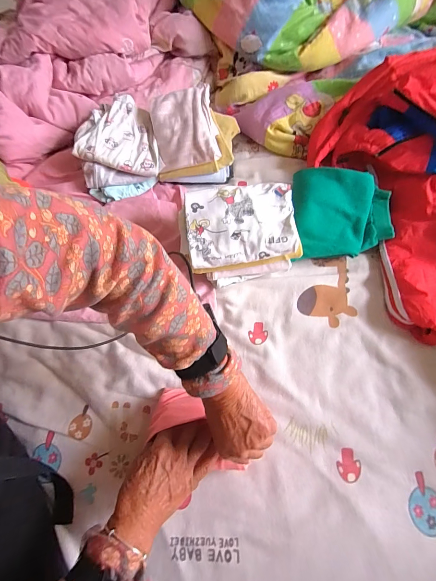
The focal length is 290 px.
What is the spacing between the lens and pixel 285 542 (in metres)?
0.389

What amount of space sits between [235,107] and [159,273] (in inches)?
27.03

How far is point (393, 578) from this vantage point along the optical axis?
37.6 cm

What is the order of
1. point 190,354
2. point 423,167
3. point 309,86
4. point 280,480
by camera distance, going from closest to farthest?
1. point 190,354
2. point 280,480
3. point 423,167
4. point 309,86

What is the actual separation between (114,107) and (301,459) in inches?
29.32

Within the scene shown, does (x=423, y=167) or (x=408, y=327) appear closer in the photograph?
(x=408, y=327)

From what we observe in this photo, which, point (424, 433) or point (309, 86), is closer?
point (424, 433)

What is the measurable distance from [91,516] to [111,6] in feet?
3.326

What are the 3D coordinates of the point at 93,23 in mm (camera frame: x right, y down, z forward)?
(-276, -592, 647)

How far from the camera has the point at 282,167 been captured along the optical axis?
2.317 ft

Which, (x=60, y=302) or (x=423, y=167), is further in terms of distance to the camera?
(x=423, y=167)

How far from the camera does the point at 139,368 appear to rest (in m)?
0.499

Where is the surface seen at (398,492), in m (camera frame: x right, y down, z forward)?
(0.258, 0.288, 0.417)

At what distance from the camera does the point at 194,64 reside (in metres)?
0.793

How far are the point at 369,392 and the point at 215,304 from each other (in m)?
0.299

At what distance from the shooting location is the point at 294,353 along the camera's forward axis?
1.662 ft

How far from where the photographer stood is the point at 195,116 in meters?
0.594

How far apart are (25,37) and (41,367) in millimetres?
705

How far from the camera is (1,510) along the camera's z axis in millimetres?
347

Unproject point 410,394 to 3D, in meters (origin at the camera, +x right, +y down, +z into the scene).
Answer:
(0.311, 0.168, 0.471)

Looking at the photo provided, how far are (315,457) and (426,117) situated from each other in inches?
25.74

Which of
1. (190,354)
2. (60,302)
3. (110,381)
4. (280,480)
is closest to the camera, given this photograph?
(60,302)

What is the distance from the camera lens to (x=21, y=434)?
0.460 metres
